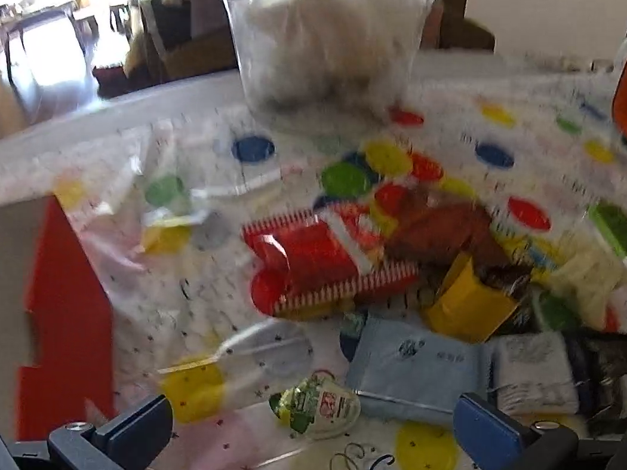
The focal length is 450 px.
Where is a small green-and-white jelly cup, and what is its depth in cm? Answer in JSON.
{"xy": [315, 406], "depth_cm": 24.5}
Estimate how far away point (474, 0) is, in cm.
100.7
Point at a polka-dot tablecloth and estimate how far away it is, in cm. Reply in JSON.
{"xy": [378, 173], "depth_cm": 40.2}
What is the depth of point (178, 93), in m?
0.51
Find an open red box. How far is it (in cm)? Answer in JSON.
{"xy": [61, 311], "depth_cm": 20.4}
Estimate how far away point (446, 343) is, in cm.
25.8
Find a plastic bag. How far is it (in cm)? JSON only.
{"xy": [325, 31], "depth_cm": 34.8}
